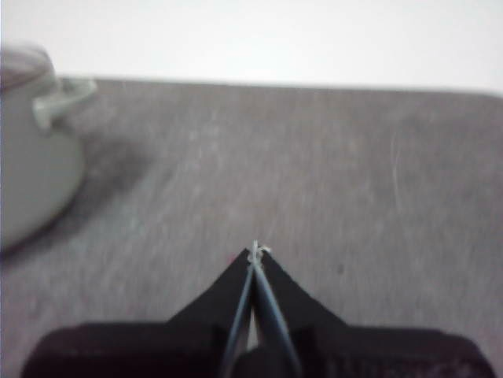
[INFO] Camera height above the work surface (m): 0.21
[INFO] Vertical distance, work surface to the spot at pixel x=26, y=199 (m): 0.05
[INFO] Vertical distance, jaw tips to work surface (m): 0.12
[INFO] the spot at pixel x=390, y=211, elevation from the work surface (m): 0.00
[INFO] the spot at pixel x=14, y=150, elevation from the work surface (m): 0.09
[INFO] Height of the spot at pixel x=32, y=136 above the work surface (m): 0.10
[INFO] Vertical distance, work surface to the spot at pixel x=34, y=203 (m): 0.05
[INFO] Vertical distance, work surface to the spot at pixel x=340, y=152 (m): 0.00
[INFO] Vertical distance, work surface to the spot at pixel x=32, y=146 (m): 0.09
